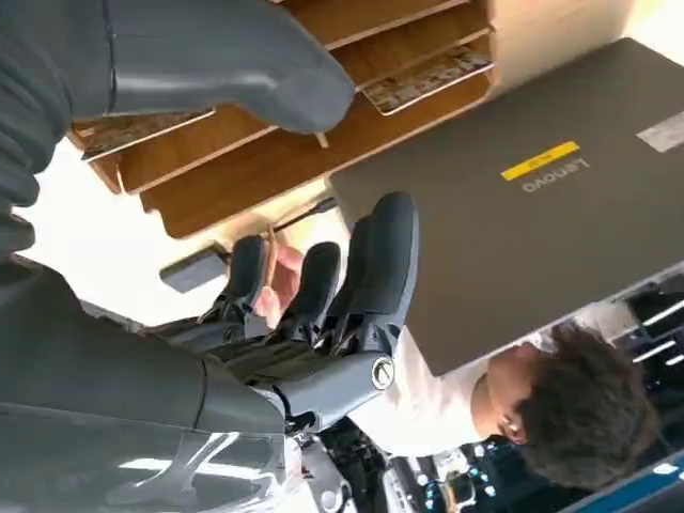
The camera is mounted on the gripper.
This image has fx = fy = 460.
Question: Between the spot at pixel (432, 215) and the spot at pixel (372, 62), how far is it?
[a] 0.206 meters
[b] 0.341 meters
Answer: [a]

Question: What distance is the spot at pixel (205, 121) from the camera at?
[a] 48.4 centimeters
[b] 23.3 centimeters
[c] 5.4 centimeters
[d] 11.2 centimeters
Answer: [b]

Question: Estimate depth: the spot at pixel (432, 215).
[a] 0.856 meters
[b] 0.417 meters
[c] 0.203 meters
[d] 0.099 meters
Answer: [b]

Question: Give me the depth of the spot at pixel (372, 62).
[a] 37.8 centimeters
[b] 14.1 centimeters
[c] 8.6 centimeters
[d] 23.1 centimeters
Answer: [d]

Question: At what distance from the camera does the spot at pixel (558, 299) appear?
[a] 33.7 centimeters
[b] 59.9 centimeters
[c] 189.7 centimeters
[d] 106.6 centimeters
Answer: [a]

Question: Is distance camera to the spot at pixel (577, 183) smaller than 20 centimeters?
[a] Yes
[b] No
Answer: [b]

